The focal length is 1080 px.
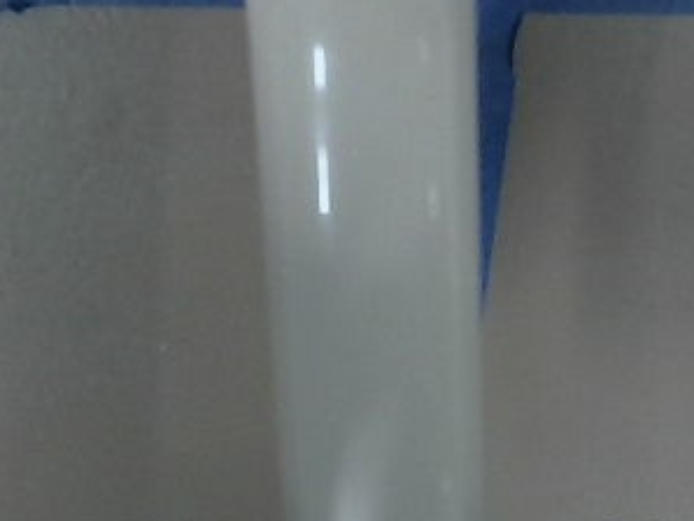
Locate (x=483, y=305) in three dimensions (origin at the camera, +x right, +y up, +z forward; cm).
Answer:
(2.5, -0.8, 20.1)

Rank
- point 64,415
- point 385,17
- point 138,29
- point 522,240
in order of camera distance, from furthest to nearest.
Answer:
point 64,415
point 522,240
point 138,29
point 385,17

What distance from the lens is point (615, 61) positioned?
0.173 meters

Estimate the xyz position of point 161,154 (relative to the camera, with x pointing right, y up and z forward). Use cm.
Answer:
(-3.1, 1.8, 18.2)

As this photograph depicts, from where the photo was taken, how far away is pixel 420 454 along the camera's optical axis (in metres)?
0.127

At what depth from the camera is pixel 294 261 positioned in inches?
4.80

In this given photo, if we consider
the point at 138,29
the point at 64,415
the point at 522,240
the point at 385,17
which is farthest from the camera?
the point at 64,415

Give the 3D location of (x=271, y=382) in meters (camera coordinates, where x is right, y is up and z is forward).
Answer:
(-0.015, -0.024, 0.215)

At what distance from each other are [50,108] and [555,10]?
0.272ft

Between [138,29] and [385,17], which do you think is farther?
[138,29]

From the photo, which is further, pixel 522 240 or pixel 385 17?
pixel 522 240

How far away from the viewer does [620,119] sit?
17.9cm

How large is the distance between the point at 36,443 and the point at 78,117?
0.080 metres

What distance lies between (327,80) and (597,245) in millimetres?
96

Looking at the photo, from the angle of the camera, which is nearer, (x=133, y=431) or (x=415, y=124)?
(x=415, y=124)

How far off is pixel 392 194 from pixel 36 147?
87mm

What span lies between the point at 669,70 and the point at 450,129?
0.073 m

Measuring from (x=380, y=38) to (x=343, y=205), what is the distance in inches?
0.73

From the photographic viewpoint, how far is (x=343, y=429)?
0.415 feet

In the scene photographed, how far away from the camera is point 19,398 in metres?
0.217

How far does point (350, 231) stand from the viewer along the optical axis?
0.119 metres

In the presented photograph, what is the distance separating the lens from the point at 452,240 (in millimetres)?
120

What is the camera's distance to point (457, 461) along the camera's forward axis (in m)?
0.130
